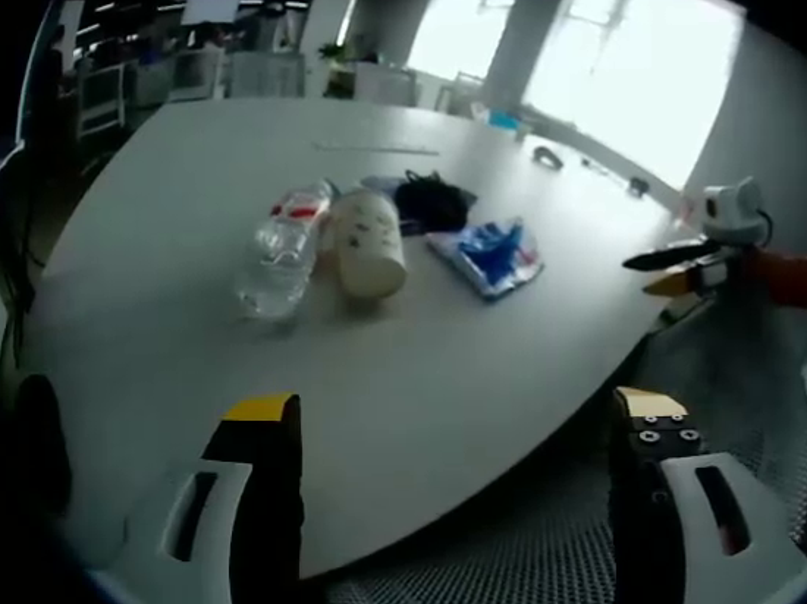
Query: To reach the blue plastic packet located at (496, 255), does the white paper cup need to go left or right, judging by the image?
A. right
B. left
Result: A.
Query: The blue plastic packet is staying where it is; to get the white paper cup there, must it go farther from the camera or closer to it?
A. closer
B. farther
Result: B.
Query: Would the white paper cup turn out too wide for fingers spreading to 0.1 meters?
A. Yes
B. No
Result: B.
